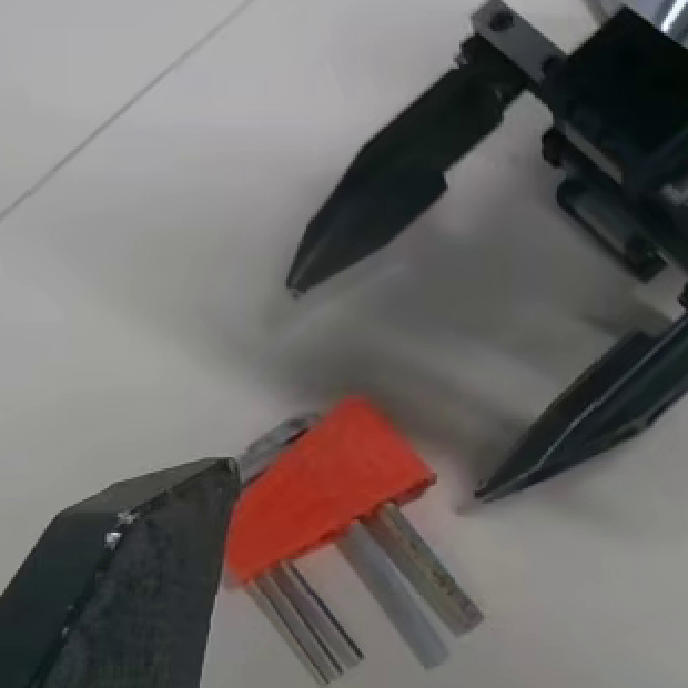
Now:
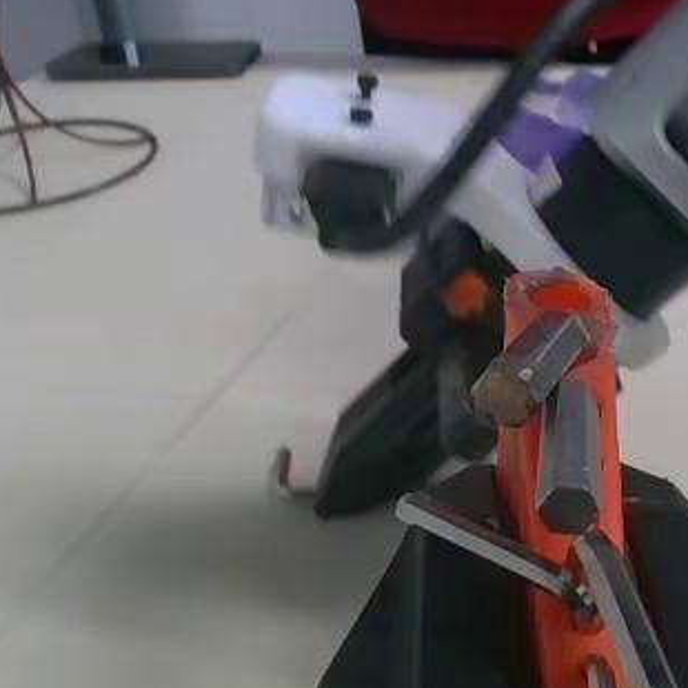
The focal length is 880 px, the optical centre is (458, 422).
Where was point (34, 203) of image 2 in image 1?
out of view
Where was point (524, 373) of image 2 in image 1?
moved
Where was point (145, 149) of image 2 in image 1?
out of view
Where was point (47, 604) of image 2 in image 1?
[267, 4]
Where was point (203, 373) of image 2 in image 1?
out of view
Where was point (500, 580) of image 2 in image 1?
on the gripper
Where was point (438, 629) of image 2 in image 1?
on the gripper
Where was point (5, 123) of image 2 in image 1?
out of view
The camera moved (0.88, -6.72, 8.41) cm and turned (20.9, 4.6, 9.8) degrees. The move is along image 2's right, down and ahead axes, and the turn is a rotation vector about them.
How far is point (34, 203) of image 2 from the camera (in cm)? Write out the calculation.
Match in image 1: out of view, so can't triangulate
Depth ~ 48.2 cm
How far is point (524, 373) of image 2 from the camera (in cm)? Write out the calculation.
Match in image 1: it moved, so can't triangulate
Depth ~ 6.9 cm
